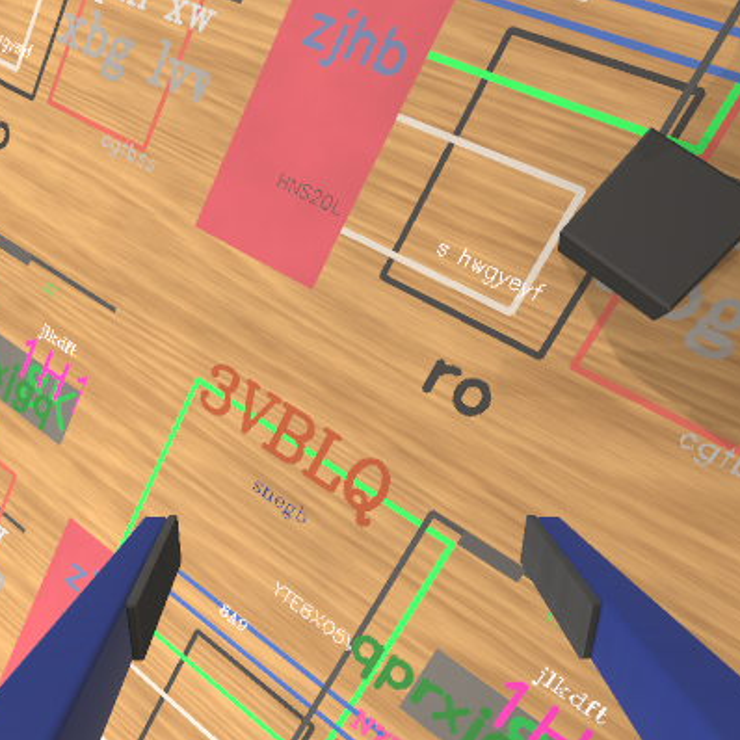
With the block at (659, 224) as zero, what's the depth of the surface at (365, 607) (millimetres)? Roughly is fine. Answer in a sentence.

The camera's distance to the surface at (365, 607) is greater than its distance to the block at (659, 224) by 58 millimetres.

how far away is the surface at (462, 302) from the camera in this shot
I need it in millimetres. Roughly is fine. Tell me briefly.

The surface at (462, 302) sits 248 millimetres from the camera.

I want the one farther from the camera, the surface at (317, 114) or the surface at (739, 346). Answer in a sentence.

Of the two, the surface at (317, 114) and the surface at (739, 346), the farther is the surface at (317, 114).

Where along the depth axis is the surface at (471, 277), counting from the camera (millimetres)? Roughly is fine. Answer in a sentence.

As far as I can tell, the surface at (471, 277) is 248 millimetres from the camera.

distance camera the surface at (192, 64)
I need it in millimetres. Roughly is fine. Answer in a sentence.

As far as I can tell, the surface at (192, 64) is 290 millimetres from the camera.

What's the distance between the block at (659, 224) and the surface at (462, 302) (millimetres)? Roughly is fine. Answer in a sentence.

The block at (659, 224) and the surface at (462, 302) are 77 millimetres apart.

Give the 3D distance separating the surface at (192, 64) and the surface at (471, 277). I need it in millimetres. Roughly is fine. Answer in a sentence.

The distance of the surface at (192, 64) from the surface at (471, 277) is about 182 millimetres.

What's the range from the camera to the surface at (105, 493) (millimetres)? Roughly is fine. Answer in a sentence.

In camera coordinates, the surface at (105, 493) has a depth of 301 millimetres.

